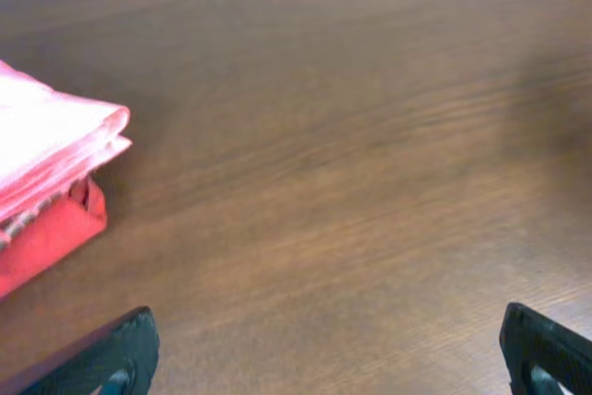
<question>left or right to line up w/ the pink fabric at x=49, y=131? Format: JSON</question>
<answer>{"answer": "left"}</answer>
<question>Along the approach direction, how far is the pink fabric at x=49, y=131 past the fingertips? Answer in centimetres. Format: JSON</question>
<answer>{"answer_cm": 17.1}</answer>
